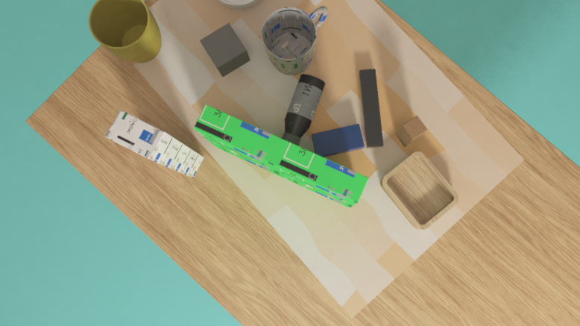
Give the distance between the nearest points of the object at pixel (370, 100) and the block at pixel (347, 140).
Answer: 5 mm
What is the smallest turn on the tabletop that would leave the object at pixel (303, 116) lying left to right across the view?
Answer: 70°
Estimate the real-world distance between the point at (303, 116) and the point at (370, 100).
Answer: 118 mm
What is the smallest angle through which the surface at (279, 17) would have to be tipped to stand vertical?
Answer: 1°
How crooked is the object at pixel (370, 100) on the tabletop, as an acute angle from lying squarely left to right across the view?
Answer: 85°
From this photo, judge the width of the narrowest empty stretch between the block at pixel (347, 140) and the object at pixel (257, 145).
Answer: 15 mm
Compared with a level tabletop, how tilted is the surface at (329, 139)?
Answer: 0°
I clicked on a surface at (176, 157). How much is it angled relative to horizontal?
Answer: 90°
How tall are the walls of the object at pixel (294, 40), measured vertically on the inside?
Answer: 99 mm
